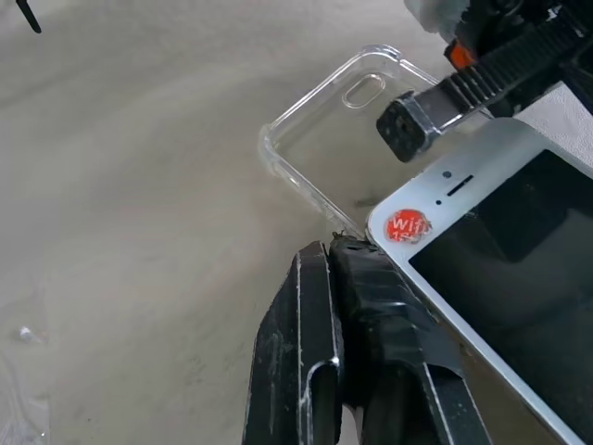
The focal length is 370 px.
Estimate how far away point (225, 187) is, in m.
0.12
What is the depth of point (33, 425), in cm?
9.4
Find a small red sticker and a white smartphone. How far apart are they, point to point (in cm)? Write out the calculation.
Small red sticker: at (409, 224), depth ≈ 9.6 cm
White smartphone: at (478, 217), depth ≈ 9.5 cm
Gap across the image ≈ 1.8 cm
Depth gap = 9.6 − 9.5 = 0.1 cm
Distance = √(gap across the image² + depth gap²) = √(1.8² + 0.1²) = 1.8 cm
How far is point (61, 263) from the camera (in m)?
0.11
